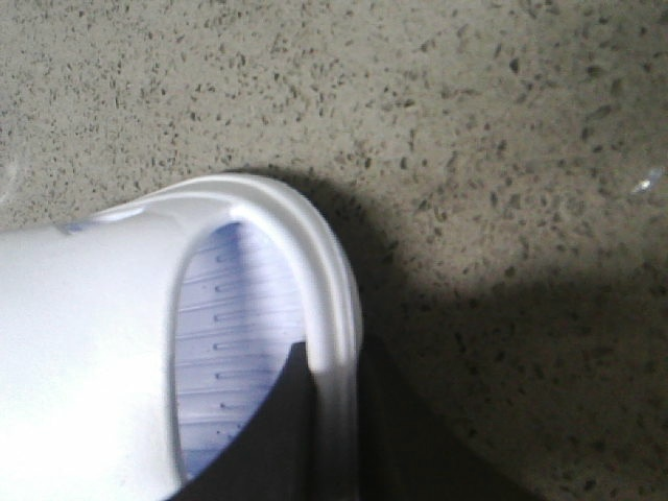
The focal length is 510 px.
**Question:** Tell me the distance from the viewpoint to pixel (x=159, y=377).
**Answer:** 0.116 m.

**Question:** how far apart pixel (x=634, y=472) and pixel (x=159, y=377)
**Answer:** 0.101 m.

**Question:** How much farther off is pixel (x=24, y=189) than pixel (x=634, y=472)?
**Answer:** 0.134 m.

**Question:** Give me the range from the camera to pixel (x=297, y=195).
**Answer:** 0.132 m.

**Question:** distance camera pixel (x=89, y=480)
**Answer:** 0.121 m.

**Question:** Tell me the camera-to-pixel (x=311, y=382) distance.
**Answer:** 0.094 m.

